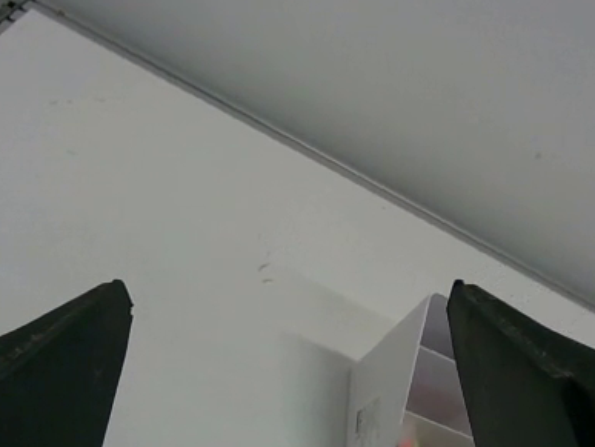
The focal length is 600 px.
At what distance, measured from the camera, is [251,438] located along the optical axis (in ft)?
1.61

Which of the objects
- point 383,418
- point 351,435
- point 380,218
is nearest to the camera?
point 383,418

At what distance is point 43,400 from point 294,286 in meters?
0.52

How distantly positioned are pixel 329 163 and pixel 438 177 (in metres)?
0.18

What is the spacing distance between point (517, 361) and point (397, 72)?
734 millimetres

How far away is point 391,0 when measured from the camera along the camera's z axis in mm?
732

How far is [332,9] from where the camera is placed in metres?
0.75

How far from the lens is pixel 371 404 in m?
0.53

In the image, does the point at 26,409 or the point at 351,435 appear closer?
the point at 26,409

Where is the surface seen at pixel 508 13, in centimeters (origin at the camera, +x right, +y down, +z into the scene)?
(25.6, -25.5, 71.9)

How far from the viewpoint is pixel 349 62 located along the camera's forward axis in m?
0.79

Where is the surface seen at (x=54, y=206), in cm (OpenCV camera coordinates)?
(-21.7, -1.5, 54.5)

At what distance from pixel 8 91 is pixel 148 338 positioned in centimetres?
30.0

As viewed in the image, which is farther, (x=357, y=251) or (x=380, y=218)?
(x=380, y=218)

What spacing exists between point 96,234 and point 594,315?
71.3 centimetres

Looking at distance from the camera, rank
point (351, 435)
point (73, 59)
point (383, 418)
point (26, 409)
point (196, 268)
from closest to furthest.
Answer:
point (26, 409) < point (383, 418) < point (351, 435) < point (196, 268) < point (73, 59)

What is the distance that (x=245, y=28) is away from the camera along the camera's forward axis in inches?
30.84

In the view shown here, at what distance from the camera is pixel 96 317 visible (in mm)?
129

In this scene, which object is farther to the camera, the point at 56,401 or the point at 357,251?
the point at 357,251

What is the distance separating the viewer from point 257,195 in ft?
2.25

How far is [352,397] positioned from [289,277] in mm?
138

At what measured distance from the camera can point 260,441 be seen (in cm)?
49.4

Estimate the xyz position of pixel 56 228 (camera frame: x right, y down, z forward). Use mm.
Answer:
(-211, 4, 531)
